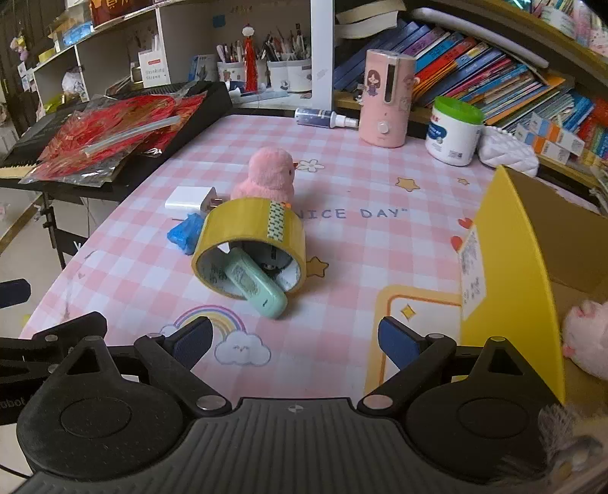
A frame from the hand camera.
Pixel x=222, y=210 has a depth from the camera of 21.7 centimetres.
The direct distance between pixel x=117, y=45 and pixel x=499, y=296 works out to 125.0 centimetres.
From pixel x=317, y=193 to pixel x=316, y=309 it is 17.1 centimetres.
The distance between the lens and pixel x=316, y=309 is 24.5 centimetres.
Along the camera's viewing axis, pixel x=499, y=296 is 16.5 centimetres out.
